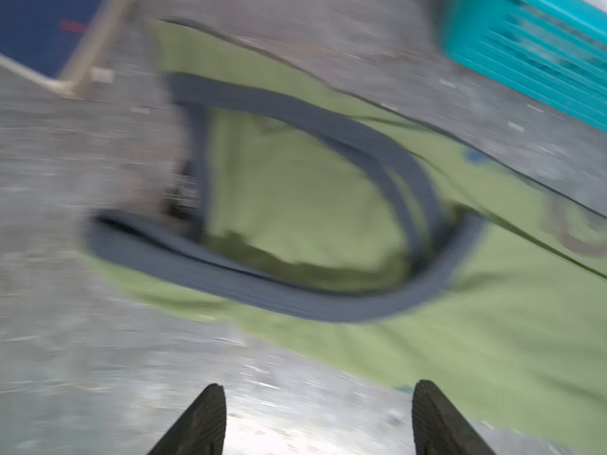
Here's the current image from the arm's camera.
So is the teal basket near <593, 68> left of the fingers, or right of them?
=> Right, no doubt.
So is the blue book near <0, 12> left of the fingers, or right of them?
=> Left, no doubt.
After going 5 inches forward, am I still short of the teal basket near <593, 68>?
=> Yes
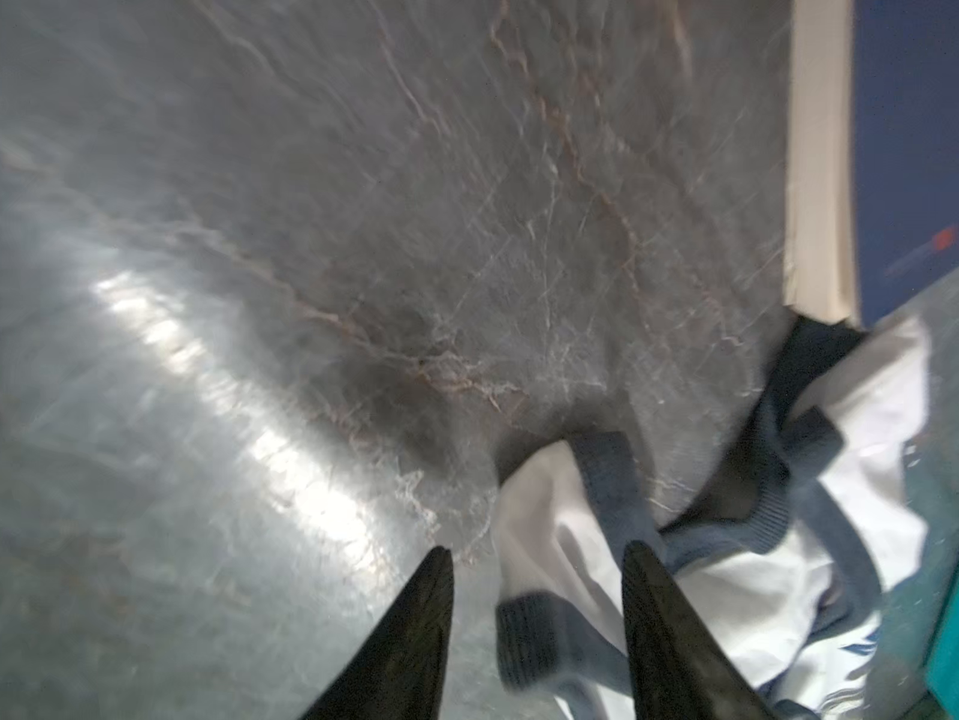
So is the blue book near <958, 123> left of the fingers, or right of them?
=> Right, no doubt.
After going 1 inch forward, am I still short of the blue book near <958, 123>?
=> Yes
